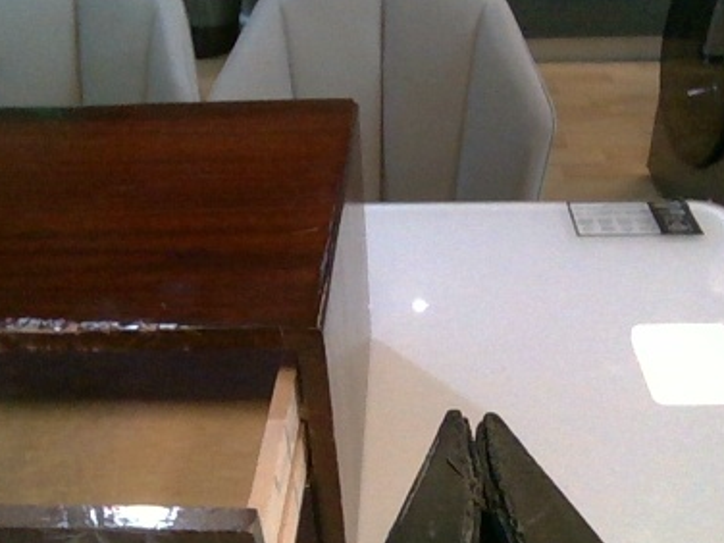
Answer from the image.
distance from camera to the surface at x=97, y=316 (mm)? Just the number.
342
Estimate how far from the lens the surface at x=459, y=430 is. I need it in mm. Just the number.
91
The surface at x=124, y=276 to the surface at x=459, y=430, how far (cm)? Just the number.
30.5
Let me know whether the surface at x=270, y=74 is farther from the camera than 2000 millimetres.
nope
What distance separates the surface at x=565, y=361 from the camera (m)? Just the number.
0.641
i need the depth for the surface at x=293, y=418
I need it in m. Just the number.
0.350
